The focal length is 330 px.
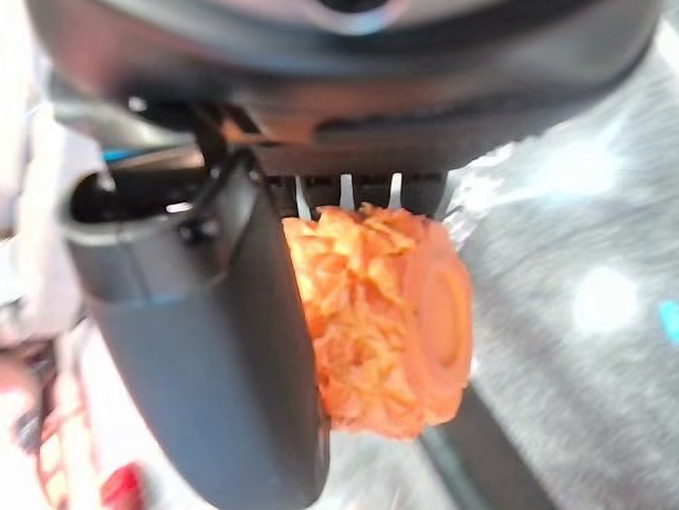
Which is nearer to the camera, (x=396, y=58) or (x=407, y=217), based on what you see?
(x=396, y=58)

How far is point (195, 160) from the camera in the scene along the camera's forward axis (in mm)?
47

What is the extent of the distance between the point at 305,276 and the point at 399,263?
0.088 ft

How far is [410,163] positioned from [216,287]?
54 mm

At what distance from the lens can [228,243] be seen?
0.044 metres

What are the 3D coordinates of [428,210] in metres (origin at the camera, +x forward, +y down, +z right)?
(0.121, -0.016, 0.032)

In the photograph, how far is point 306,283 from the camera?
93 mm

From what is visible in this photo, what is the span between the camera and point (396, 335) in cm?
8.6

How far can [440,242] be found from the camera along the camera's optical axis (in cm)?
10.6

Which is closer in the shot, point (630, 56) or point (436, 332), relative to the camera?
point (630, 56)

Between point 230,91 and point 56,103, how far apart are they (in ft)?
0.078

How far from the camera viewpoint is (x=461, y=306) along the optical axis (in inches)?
4.23

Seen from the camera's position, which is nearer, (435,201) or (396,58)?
(396,58)

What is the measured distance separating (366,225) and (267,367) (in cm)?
6.1

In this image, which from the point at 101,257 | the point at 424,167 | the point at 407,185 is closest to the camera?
the point at 101,257

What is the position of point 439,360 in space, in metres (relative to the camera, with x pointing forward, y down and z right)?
(0.097, 0.031, 0.029)

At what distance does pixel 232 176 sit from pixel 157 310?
0.020 meters

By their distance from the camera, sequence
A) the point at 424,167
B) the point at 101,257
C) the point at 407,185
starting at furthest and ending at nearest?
the point at 407,185 > the point at 424,167 > the point at 101,257

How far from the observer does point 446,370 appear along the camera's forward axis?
98mm

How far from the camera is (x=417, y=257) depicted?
0.096m

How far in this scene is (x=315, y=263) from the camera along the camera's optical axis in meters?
0.096

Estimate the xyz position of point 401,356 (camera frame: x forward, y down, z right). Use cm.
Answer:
(8.5, 2.6, 1.6)
